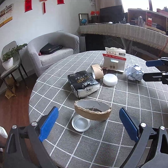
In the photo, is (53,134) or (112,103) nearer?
(53,134)

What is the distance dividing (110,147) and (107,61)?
0.24m

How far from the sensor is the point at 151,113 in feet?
0.37

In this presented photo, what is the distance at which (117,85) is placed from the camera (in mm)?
188

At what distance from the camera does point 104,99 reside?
6.32 inches

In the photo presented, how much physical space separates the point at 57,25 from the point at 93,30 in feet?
2.28

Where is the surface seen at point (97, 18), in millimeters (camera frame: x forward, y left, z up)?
(1240, -258, 1399)

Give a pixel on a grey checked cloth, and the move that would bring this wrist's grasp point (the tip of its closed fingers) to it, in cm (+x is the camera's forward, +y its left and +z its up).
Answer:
(134, 103), offset (1.1, -9.9, -0.4)

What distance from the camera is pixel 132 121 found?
0.07 metres

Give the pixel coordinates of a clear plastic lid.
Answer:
(80, 123)

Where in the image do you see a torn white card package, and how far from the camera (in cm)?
(114, 62), 24.6 cm

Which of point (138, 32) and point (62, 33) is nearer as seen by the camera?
point (138, 32)

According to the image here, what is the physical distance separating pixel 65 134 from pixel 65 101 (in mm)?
73

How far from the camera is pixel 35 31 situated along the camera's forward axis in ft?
3.25

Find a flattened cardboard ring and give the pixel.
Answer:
(93, 111)

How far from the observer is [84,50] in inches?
60.27

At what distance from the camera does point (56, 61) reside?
935 mm

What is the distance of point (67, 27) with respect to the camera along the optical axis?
4.159 ft

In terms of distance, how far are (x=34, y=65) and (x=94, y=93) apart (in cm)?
89.5

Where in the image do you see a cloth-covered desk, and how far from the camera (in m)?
[127,30], 0.637 m

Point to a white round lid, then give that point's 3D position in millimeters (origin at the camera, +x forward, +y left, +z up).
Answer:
(110,79), at (191, -65, 12)

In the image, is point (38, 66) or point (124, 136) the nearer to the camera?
point (124, 136)

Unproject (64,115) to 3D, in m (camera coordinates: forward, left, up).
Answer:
(0.140, 0.038, -0.060)
